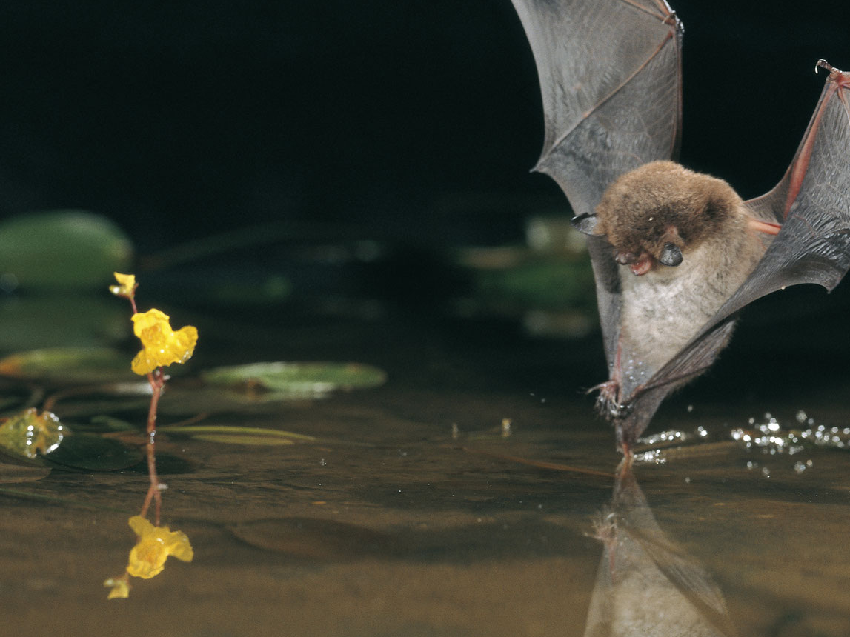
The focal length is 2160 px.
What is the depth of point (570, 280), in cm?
81.2
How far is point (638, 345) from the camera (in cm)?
52.6
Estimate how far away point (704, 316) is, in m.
0.518
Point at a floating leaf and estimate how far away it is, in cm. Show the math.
Location: (299, 377)
Endpoints: (201, 375), (387, 377)
Span in the image = √((387 - 201)² + (377 - 375)²) = 186 px
Physical span ≈ 5.3 cm
Depth = focal length × physical span / span in the image = 2160 × 5.3 / 186 = 61.5 cm
